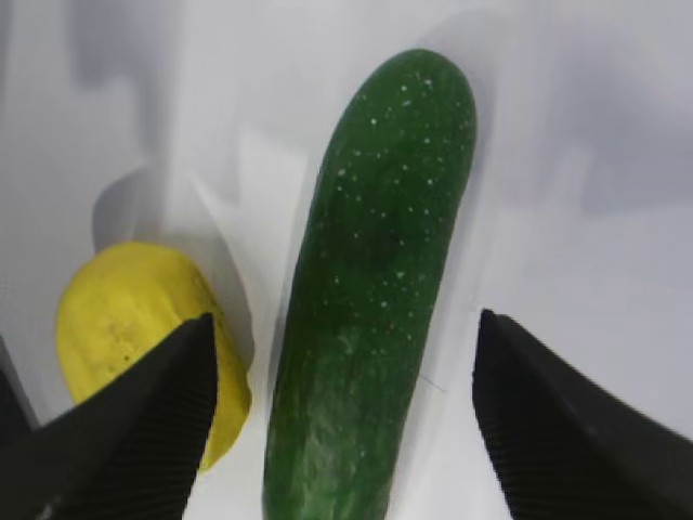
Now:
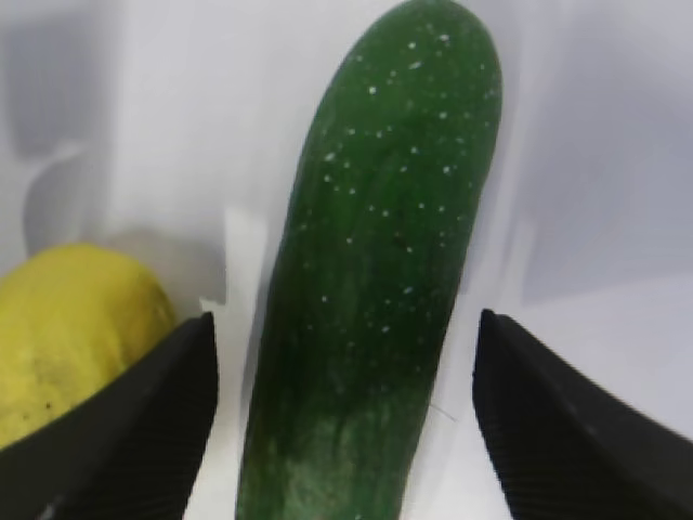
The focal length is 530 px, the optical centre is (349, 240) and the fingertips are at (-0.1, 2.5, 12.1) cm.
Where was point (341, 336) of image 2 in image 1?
[350, 308]
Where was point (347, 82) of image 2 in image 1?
[354, 115]
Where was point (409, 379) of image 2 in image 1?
[402, 345]
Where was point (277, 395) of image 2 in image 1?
[300, 355]
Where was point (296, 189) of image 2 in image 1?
[315, 196]
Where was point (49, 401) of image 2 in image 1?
[126, 354]
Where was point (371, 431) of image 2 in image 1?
[373, 384]
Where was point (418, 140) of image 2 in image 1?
[408, 159]
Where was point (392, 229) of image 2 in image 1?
[388, 227]
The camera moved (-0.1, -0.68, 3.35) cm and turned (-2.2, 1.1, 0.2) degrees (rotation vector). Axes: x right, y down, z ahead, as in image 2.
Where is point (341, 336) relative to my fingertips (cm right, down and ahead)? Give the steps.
Same point in image 1: (350, 308)
Lens distortion: small
Corrected for the turn = (350, 308) rotated by (2.2, -1.1, -0.2) degrees = (340, 287)
Shift in y = 287 - 336 = -49 px
Pixels from centre = 287 - 240 = 47 px
Depth = (focal length * move down - pixels from centre * move ahead) / shift = (530 * (-0.68) - 47 * 3.35) / (-49) = (-360.4 - 157.45) / (-49) = -517.85 / (-49) = 10.6 cm
Right of the camera = (x - centre x) * depth / focal length = (341 - 349) * 10.6 / 530 = -0.2 cm
Down from the camera = (y - centre y) * depth / focal length = (336 - 240) * 10.6 / 530 = 1.9 cm
Offset = (right, down, depth) - fingertips = (-0.2, 1.9, 10.6) - (-0.1, 2.5, 12.1) = (-0.1, -0.6, -1.5) cm
Would closing now pinch that exact spot? maybe
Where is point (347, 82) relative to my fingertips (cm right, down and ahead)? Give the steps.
Same point in image 1: (354, 115)
Lens distortion: small
Corrected for the turn = (354, 115) rotated by (2.2, -1.1, -0.2) degrees = (343, 93)
Shift in y = 93 - 82 = 11 px
Pixels from centre = 93 - 240 = -147 px
Depth = (focal length * move down - pixels from centre * move ahead) / shift = (530 * (-0.68) - (-147) * 3.35) / 11 = (-360.4 - (-492.45)) / 11 = 132.05 / 11 = 12.0 cm
Right of the camera = (x - centre x) * depth / focal length = (347 - 349) * 12.0 / 530 = 0.0 cm
Down from the camera = (y - centre y) * depth / focal length = (82 - 240) * 12.0 / 530 = -3.6 cm
Offset = (right, down, depth) - fingertips = (0.0, -3.6, 12.0) - (-0.1, 2.5, 12.1) = (0.1, -6.1, -0.1) cm
Would closing now pinch that exact spot? no
